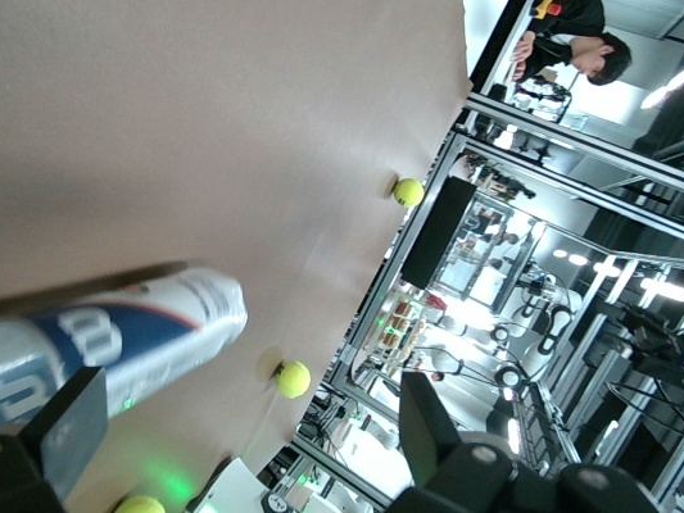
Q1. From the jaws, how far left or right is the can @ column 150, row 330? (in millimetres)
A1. left 78mm

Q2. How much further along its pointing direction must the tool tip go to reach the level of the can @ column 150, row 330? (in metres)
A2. around 0.158m

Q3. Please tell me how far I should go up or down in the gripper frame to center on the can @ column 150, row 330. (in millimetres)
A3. down 30mm

